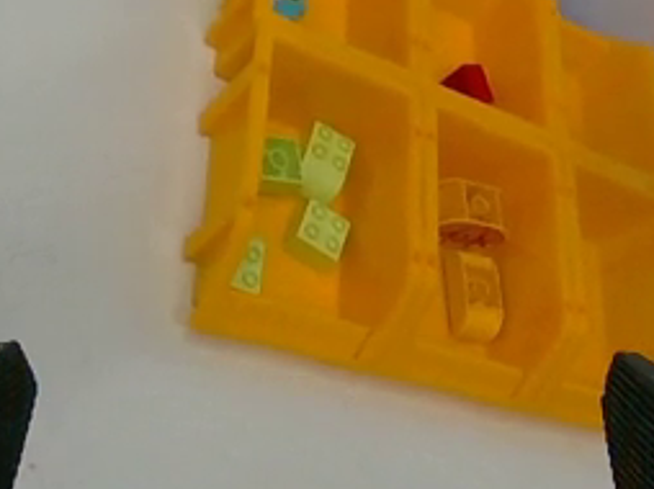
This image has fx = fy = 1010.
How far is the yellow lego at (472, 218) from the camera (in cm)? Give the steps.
True span ≈ 4.7 cm
Opposite edges: (472, 181), (472, 248)
Apparent span = 248 - 181 = 67 px
Depth = focal length · true span / apparent span = 1010 · 4.7 / 67 = 70.9 cm
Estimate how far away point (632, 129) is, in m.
0.798
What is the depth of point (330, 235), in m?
0.635
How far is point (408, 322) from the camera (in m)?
0.595
